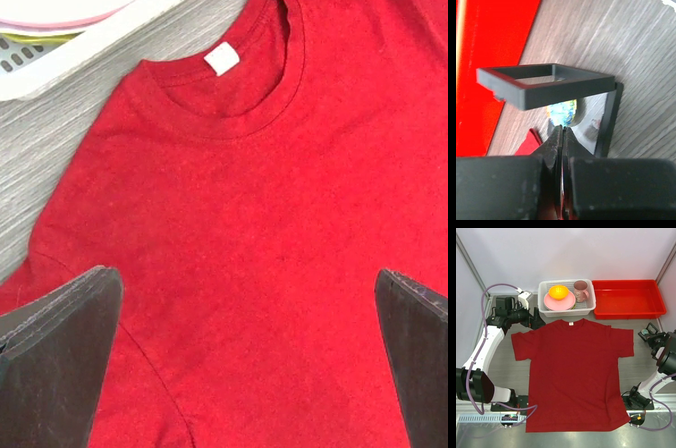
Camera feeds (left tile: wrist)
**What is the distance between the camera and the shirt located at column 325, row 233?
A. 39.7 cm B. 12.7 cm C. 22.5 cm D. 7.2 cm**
A

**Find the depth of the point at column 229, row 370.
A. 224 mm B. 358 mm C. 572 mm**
B

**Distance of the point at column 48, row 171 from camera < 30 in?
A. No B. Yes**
B

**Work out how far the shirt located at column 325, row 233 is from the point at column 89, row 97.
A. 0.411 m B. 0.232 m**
B

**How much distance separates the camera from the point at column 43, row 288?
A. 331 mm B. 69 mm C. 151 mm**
A

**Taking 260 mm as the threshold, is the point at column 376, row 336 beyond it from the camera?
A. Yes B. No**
A

